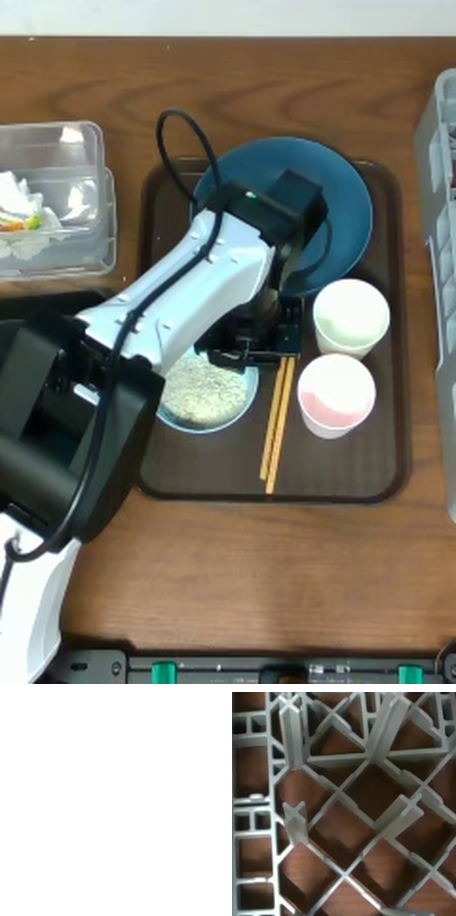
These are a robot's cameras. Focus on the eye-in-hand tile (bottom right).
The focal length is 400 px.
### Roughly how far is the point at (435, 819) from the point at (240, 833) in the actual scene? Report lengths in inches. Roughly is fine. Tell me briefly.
Roughly 5 in.

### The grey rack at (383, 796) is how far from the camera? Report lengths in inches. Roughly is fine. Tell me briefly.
The depth is 11 in.

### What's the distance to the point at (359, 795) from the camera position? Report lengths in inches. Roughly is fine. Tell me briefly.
Looks like 11 in.

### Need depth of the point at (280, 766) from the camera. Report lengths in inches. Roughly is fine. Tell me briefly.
11 in or so.

